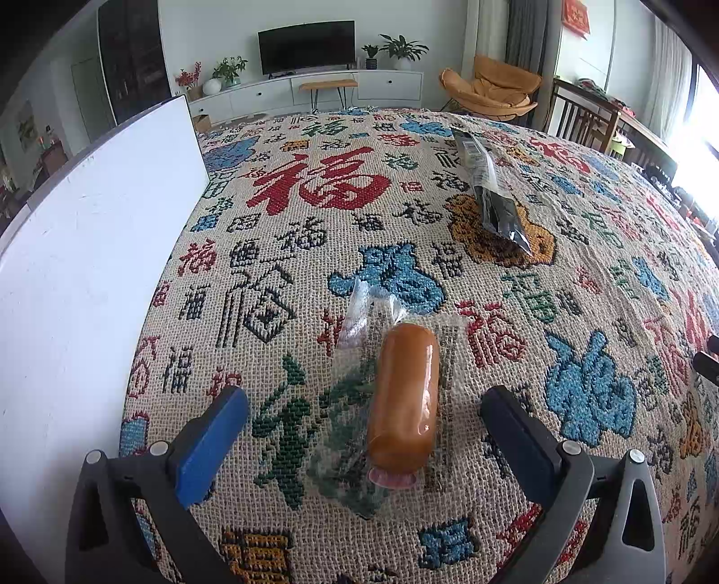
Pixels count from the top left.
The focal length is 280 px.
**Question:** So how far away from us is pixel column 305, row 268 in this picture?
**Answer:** 6.0 in

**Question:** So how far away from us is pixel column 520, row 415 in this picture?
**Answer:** 3.0 in

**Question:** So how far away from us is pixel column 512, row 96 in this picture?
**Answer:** 49.2 in

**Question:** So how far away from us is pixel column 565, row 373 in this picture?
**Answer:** 4.4 in

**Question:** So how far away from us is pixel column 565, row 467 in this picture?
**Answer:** 2.0 in

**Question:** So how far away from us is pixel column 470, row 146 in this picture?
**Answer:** 8.9 in

